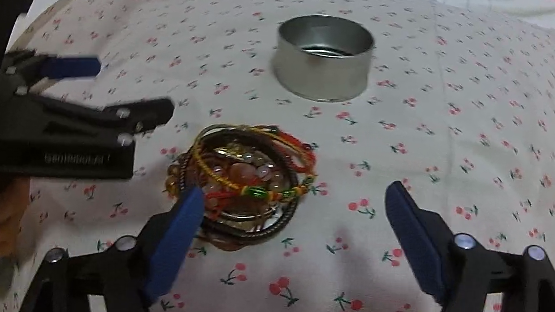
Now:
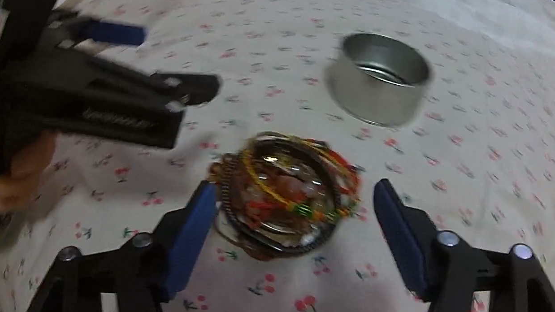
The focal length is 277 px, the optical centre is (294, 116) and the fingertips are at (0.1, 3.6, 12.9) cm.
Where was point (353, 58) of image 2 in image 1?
[295, 43]
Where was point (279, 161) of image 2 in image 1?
[230, 151]
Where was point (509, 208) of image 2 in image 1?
[478, 158]
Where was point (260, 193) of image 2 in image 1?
[215, 184]
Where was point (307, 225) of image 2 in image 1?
[267, 208]
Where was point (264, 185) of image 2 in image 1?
[217, 175]
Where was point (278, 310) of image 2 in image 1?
[253, 297]
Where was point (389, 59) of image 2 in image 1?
[331, 37]
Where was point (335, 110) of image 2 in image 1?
[283, 94]
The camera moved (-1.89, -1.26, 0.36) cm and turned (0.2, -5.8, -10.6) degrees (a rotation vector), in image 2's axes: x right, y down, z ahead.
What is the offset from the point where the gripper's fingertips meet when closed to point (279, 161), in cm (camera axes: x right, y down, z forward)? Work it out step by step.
Match in image 1: (230, 151)
Lens distortion: small
Without the rotation = (230, 151) rotated by (-0.2, 5.8, 10.6) degrees = (253, 142)
Shift in x = 253 - 279 = -26 px
Pixels from centre = 253 - 294 = -41 px
Depth = (focal length * move right - pixels from centre * move ahead) / shift = (277 * (-1.89) - (-41) * 0.36) / (-26) = (-523.53 - (-14.76)) / (-26) = -508.77 / (-26) = 19.6 cm
Right of the camera = (x - centre x) * depth / focal length = (279 - 294) * 19.6 / 277 = -1.1 cm
Down from the camera = (y - centre y) * depth / focal length = (161 - 116) * 19.6 / 277 = 3.2 cm
Offset = (right, down, depth) - fingertips = (-1.1, 3.2, 19.6) - (0.1, 3.6, 12.9) = (-1.2, -0.4, 6.7) cm
Between the fingers? no
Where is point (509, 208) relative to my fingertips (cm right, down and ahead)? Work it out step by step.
Match in image 1: (478, 158)
Lens distortion: too large to triangulate
Estimated depth ≈ 17.0 cm
Right of the camera ≈ 18.2 cm
Down from the camera ≈ 7.8 cm
Offset = (right, down, depth) - fingertips = (18.2, 7.8, 17.0) - (0.1, 3.6, 12.9) = (18.1, 4.2, 4.1) cm
Between the fingers? no
